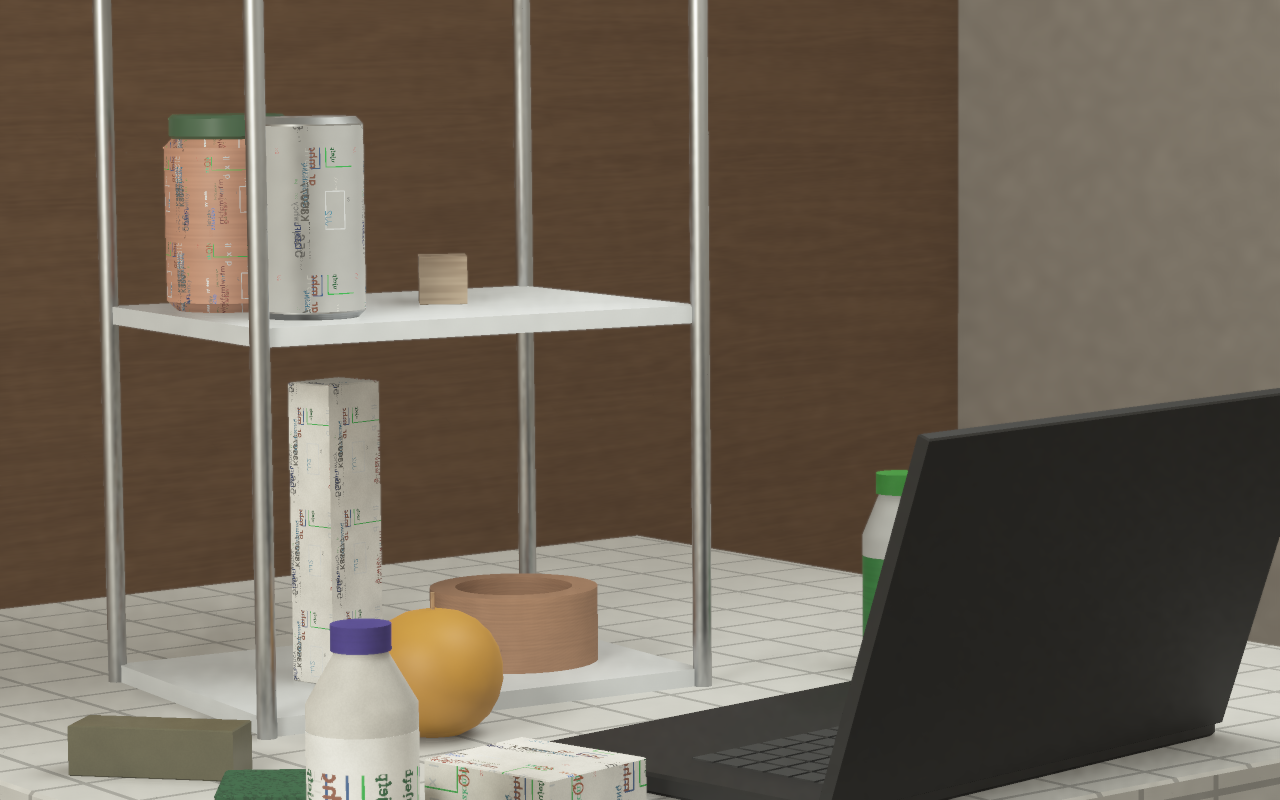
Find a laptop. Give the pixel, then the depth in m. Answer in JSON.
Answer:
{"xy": [1020, 615], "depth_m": 1.872}

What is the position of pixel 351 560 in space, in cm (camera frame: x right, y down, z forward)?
(-18.0, 10.0, 218.8)

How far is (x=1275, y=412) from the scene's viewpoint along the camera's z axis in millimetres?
1969

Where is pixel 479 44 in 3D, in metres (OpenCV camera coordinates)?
(-0.251, -0.557, 5.494)

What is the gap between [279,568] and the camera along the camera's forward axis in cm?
528.0

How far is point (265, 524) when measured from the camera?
206.3cm

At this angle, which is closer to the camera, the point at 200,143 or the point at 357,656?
the point at 357,656

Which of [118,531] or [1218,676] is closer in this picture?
[1218,676]

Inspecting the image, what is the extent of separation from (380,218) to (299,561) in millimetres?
3210

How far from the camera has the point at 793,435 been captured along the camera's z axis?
19.896ft

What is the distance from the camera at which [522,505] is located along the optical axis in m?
2.42

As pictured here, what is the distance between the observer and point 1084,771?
196.6cm

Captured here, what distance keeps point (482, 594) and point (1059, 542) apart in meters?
0.49

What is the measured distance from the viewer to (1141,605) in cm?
195.2

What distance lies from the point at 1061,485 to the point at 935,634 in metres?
0.11

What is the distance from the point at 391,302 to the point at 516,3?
9.90 inches

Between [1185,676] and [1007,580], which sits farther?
[1185,676]

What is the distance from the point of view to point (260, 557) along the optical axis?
206.4cm
